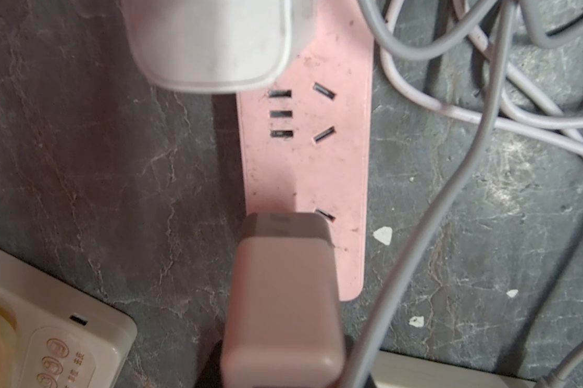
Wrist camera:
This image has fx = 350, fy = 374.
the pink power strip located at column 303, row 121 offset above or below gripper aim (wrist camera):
0.045 m up.
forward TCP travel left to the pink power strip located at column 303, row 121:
0.046 m.
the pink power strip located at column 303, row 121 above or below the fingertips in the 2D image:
Above.
